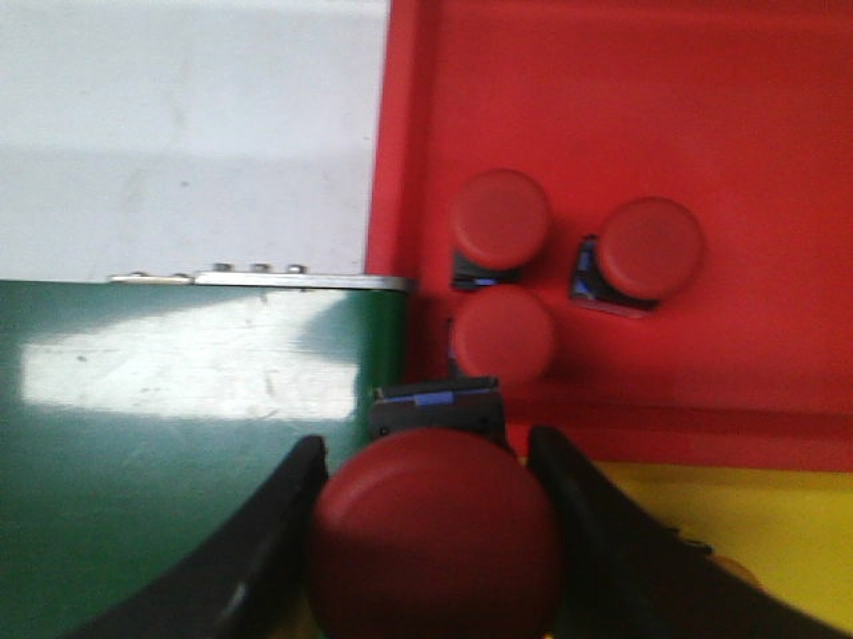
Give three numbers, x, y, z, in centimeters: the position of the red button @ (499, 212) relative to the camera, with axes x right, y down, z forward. (2.8, -3.3, 23.7)
